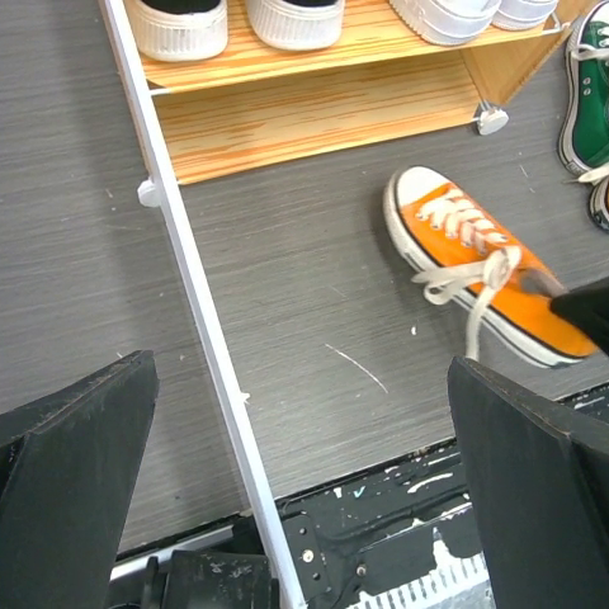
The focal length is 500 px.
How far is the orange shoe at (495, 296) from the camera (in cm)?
47.3
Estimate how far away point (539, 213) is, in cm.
59.4
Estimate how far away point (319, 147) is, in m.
0.548
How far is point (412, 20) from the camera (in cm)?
42.6
